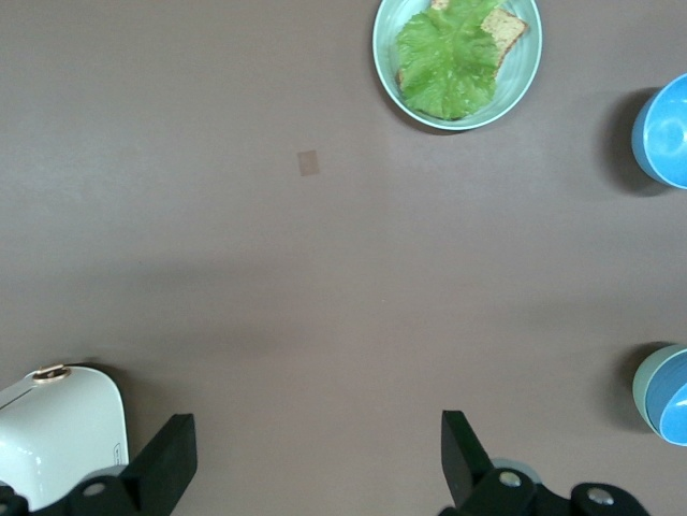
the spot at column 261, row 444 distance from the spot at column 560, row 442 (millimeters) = 420
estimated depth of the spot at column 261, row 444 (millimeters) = 575
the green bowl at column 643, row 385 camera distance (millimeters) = 526
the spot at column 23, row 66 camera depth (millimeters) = 499
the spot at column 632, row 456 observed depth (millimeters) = 585
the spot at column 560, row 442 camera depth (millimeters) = 580
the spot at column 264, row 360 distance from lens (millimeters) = 557
